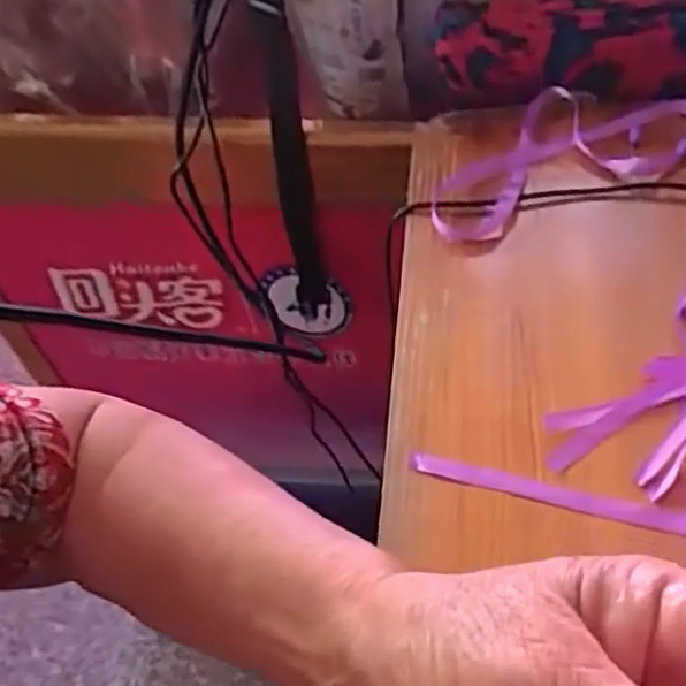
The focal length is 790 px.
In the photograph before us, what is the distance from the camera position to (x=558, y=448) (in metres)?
0.357

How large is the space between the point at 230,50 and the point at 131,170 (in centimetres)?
13.9

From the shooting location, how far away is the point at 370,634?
0.632ft

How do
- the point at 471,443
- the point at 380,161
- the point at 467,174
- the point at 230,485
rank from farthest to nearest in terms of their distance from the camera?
1. the point at 380,161
2. the point at 467,174
3. the point at 471,443
4. the point at 230,485

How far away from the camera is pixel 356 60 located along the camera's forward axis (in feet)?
2.045

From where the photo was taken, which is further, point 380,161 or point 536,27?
point 380,161

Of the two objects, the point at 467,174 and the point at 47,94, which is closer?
the point at 467,174

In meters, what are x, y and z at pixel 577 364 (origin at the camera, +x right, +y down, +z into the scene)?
(0.123, 0.011, 0.397)

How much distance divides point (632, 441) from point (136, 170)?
1.603 feet

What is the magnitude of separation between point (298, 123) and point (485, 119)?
0.139 metres

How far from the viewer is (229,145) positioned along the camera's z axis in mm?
650

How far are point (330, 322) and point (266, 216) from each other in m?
0.110

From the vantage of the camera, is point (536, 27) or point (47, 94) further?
point (47, 94)

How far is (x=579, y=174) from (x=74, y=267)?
496 mm

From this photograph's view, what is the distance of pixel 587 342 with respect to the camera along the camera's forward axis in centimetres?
40.6

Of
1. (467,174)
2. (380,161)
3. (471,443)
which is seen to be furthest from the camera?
(380,161)

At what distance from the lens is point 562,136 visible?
20.29 inches

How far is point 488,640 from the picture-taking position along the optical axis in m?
0.160

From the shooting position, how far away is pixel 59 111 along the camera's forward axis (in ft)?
2.311

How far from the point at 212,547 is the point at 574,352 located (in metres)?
0.223

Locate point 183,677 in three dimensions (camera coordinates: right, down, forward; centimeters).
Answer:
(-21.1, 46.0, 108.6)

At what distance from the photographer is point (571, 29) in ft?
1.700

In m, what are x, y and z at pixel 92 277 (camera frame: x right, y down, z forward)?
(-0.219, -0.052, 0.803)
